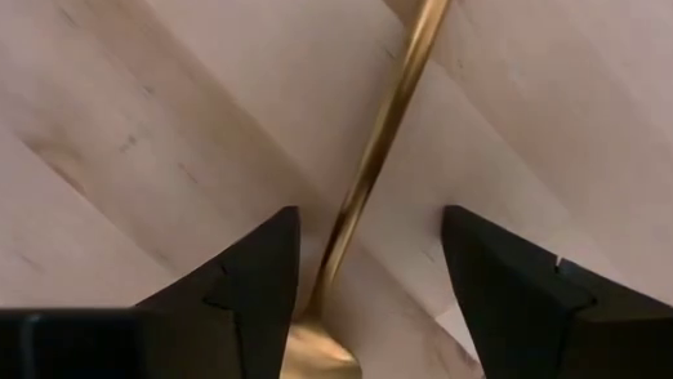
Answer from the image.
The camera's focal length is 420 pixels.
Input: Left/right offset of the single gold spoon near <406, 70> with respect to the end effector (mm)? Roughly is fine. Positive means right.
Output: 5
Input: Guess how far the single gold spoon near <406, 70> is from the lens. Give it in mm. Roughly is fine.
Output: 95
